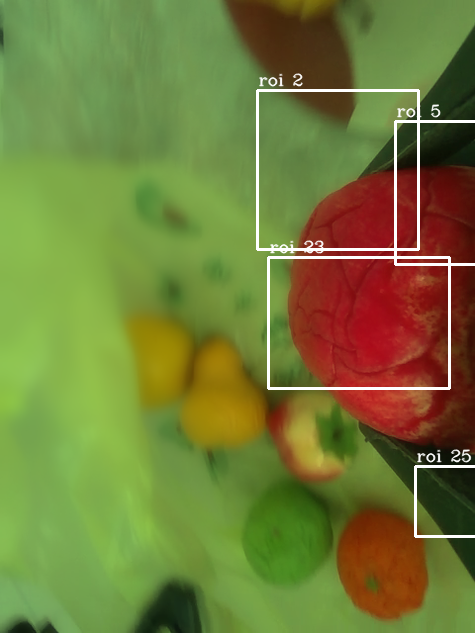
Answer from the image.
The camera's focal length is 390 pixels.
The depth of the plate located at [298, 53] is 0.21 meters.
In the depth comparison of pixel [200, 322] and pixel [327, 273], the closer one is pixel [327, 273].
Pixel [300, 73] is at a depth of 0.22 meters.
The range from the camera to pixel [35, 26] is 0.33 meters.
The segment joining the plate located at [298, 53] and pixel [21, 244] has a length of 0.18 meters.
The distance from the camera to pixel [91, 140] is 0.33 meters.
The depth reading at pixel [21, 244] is 0.17 meters.
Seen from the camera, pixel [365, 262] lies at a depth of 0.07 meters.
